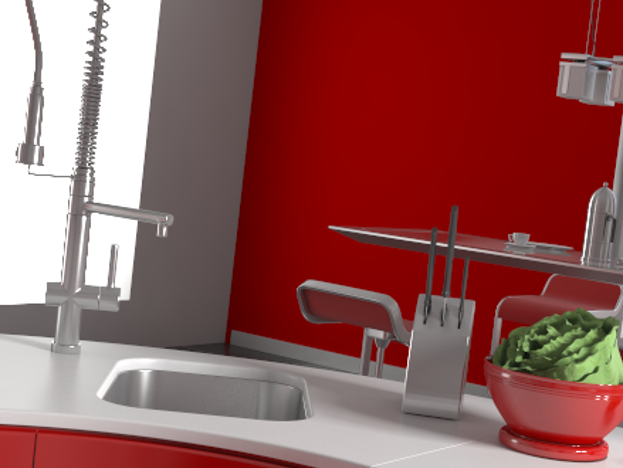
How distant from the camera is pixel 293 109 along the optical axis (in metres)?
7.81

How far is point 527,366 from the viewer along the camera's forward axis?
5.70 ft

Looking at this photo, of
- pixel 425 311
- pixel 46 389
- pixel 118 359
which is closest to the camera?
pixel 46 389

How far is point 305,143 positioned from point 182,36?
0.99 metres

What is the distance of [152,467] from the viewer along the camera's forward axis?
1688 mm

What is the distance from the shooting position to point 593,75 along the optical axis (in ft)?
14.8

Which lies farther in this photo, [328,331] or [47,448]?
[328,331]

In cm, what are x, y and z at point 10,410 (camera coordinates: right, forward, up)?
(-39, 168, -23)

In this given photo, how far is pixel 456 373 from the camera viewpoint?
192cm

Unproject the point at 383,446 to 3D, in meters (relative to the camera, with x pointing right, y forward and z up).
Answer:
(0.10, 1.70, -0.29)

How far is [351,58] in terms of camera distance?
756cm

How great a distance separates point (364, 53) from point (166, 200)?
4.79 feet

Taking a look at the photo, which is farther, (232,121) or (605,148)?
(232,121)

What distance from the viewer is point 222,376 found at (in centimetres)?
219

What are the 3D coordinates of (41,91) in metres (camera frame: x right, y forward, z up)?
(-0.43, 2.03, 0.23)

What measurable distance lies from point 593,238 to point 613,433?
2.60 meters

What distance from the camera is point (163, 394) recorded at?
2187 millimetres

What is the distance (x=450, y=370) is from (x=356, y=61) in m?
5.74

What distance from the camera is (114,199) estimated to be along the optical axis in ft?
24.4

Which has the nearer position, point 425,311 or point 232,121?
point 425,311

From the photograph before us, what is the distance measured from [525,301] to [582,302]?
11.9 inches

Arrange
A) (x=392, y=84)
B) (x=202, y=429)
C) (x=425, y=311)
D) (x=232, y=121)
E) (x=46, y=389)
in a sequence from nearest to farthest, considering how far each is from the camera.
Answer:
(x=202, y=429), (x=46, y=389), (x=425, y=311), (x=392, y=84), (x=232, y=121)

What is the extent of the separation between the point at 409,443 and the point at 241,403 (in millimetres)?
527
